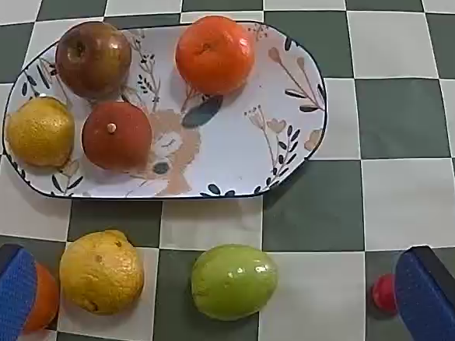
(1) If the green apple and the yellow citrus swapped places, would the green apple end up farther left in the picture?
Solution: yes
(2) Moving a pointer rightward across the image, is the green apple reached after the yellow citrus?
Solution: yes
